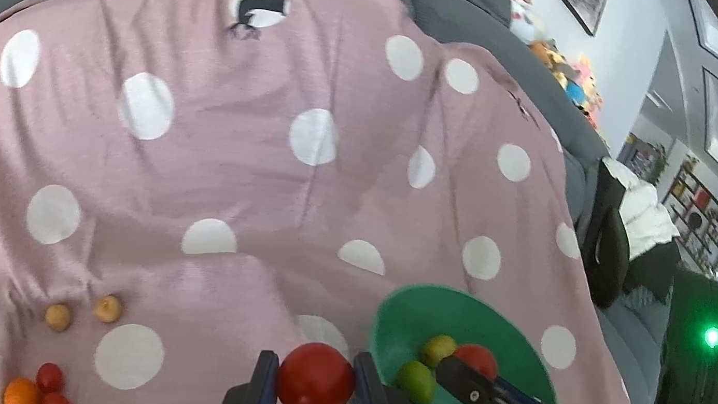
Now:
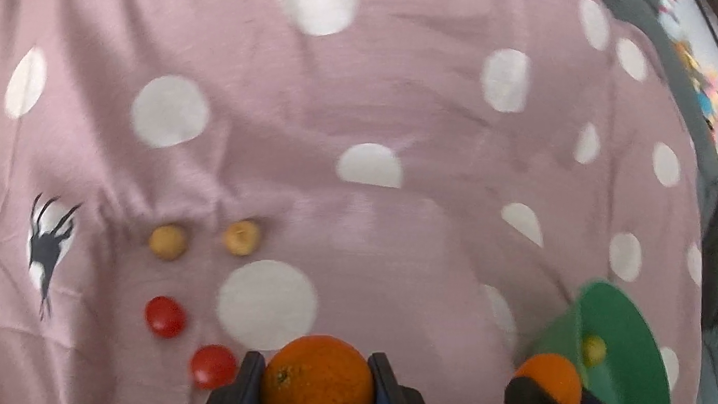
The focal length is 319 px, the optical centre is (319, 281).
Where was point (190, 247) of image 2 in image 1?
[73, 319]
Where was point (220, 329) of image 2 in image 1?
[98, 379]
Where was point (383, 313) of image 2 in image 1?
[216, 352]
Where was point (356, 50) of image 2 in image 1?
[179, 145]
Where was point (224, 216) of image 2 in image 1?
[93, 294]
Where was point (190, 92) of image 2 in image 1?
[66, 197]
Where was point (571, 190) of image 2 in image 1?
[411, 215]
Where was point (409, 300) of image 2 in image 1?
[237, 339]
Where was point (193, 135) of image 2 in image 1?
[70, 233]
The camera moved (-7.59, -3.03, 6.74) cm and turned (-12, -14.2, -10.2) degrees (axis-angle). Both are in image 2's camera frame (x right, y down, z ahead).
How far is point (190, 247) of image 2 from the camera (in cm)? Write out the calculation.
Same point in image 1: (73, 319)
Lens distortion: too large to triangulate
Depth by eye: about 23.3 cm
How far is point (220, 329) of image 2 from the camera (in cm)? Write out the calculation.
Same point in image 1: (98, 379)
Lens distortion: too large to triangulate
Depth by eye: about 20.6 cm
